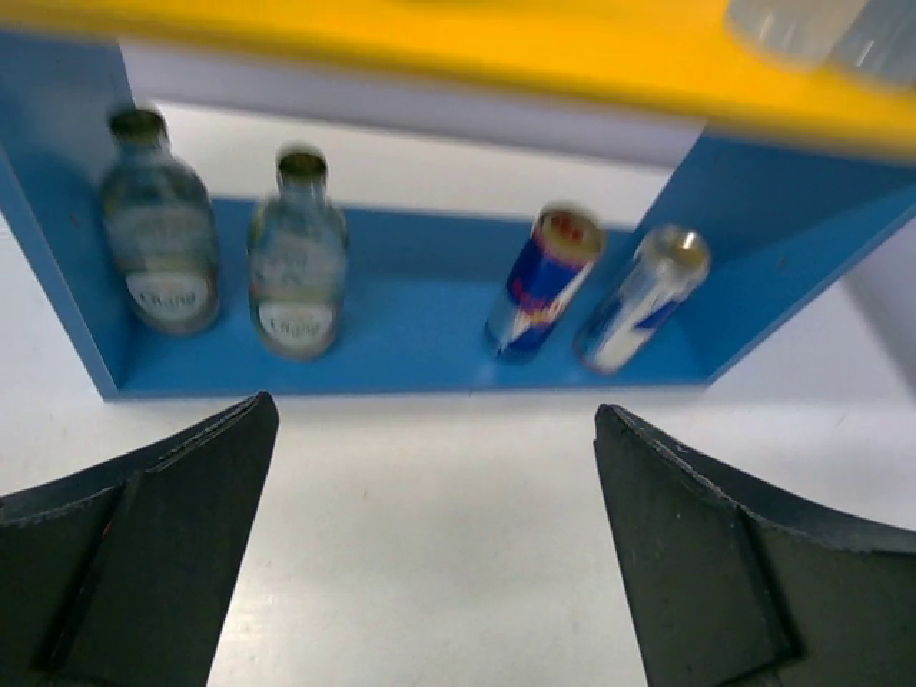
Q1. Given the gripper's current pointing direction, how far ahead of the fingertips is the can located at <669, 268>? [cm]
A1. ~21.5 cm

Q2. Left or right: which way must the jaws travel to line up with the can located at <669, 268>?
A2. right

